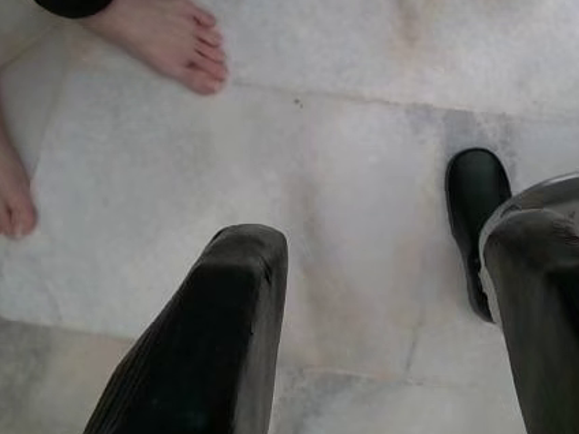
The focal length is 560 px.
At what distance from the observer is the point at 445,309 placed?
624mm

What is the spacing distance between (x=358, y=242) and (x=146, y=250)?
0.26 meters

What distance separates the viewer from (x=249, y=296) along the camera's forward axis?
0.07 meters

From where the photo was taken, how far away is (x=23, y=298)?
2.400ft

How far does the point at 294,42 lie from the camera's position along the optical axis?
62.5 centimetres

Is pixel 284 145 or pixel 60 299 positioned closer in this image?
pixel 284 145

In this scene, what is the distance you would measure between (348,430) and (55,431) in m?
0.38

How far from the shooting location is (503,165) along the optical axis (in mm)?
594

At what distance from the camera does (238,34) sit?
63.7cm

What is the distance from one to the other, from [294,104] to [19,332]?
0.45m

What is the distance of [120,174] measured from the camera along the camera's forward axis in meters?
0.69

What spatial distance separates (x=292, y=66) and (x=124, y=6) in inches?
7.30

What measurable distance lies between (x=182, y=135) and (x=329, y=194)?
0.611 feet

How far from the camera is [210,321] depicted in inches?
2.59

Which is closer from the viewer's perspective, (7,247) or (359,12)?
(359,12)

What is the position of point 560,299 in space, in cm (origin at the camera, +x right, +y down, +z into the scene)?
(3.5, 1.1, 6.9)

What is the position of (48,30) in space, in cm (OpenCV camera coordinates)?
(-28.2, -22.0, 68.3)

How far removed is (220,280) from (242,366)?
0.55 inches

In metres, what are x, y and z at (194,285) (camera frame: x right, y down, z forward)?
(-0.012, 0.009, 0.072)

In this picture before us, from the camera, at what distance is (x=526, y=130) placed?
1.920ft
